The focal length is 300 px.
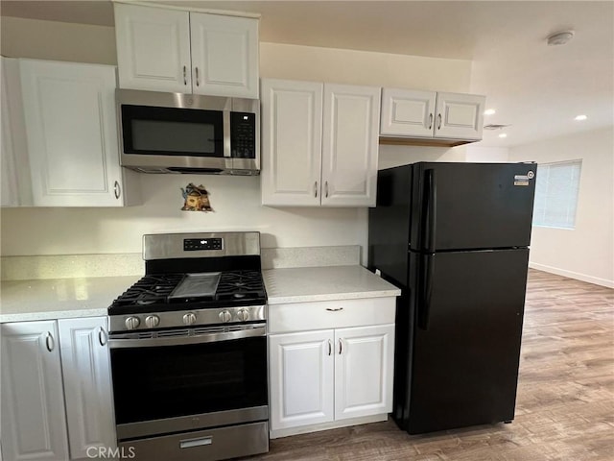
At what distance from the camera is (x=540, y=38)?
204 cm

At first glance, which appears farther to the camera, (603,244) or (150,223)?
(603,244)

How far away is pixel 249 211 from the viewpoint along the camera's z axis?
220cm

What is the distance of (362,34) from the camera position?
6.51 ft

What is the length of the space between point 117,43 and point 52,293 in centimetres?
143

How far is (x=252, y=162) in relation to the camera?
177 cm

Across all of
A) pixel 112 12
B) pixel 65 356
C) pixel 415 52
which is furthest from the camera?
pixel 415 52

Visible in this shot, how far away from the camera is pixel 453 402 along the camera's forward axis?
71.2 inches

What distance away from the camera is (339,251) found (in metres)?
2.34

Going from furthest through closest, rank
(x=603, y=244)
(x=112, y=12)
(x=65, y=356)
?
(x=603, y=244), (x=112, y=12), (x=65, y=356)

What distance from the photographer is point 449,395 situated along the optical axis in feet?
5.89

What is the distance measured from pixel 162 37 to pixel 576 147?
6497mm

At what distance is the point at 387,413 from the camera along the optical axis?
1.96m

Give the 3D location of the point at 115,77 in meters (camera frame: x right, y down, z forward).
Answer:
(-1.06, -0.85, 1.66)

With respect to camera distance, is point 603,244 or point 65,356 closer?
point 65,356

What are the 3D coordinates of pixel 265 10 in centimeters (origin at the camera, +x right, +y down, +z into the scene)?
(-24, -128, 174)

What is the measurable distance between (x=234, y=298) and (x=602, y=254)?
6.10 m

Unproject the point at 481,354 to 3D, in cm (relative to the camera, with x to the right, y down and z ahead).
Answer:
(105, 75, 181)

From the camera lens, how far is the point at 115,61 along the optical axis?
196cm

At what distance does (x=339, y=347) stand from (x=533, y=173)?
148 centimetres

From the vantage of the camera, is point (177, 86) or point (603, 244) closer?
point (177, 86)

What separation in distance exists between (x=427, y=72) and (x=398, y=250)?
1.46m

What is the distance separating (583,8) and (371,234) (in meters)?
1.79
